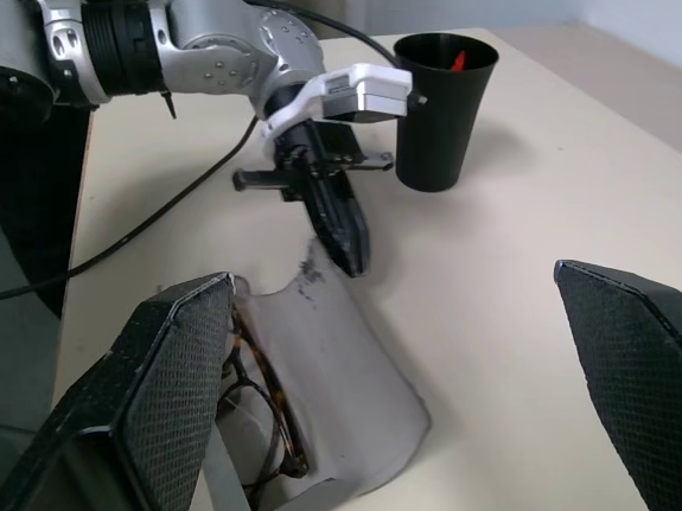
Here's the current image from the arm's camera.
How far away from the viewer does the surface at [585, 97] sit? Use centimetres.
56.4 cm
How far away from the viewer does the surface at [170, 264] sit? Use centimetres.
34.9 cm
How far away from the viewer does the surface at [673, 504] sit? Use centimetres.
6.5 cm
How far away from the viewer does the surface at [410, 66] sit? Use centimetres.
33.8 cm
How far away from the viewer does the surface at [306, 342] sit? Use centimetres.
29.9 cm
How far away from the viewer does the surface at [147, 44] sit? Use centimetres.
28.6 cm
